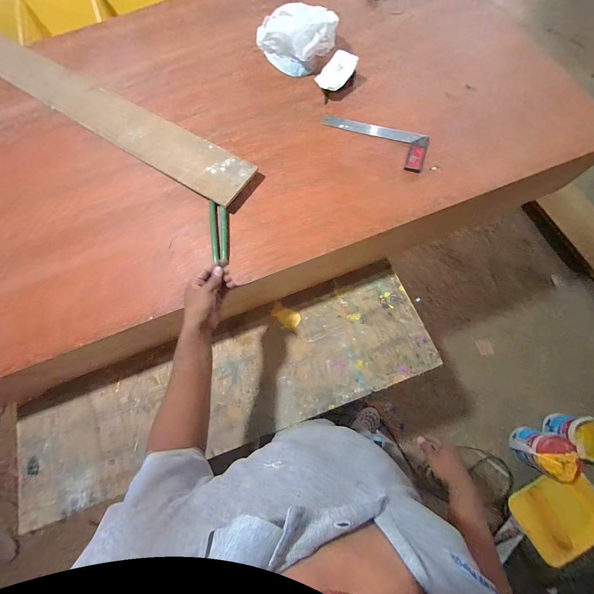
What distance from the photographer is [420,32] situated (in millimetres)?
910

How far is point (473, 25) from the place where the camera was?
91.4 centimetres

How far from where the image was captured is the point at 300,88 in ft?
2.683

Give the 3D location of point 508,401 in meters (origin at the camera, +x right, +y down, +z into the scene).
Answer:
(1.162, 0.577, 1.440)

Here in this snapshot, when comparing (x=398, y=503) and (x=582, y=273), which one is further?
(x=582, y=273)

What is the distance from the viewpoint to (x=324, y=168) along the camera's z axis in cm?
72.5

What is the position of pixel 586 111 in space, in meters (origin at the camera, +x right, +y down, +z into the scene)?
(0.837, -0.537, 0.756)

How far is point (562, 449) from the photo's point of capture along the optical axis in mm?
1244

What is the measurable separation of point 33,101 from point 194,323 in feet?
3.674

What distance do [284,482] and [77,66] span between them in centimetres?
143.2

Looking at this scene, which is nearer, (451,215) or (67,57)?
(67,57)

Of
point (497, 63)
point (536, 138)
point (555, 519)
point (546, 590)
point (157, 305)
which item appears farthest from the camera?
point (555, 519)

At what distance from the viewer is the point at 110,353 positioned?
835 millimetres

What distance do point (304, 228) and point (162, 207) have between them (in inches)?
15.50

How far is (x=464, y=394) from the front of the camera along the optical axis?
4.994 feet

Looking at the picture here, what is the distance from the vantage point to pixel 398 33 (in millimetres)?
910

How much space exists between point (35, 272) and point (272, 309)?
2.137ft

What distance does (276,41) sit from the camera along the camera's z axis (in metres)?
0.808

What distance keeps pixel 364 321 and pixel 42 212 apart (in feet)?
3.201

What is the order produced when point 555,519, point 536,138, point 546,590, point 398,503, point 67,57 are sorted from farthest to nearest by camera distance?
1. point 555,519
2. point 546,590
3. point 67,57
4. point 536,138
5. point 398,503

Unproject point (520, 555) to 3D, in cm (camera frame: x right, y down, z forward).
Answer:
(103.2, 119.2, 120.9)

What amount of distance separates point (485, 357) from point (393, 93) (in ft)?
4.988

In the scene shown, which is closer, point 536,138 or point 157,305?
point 157,305
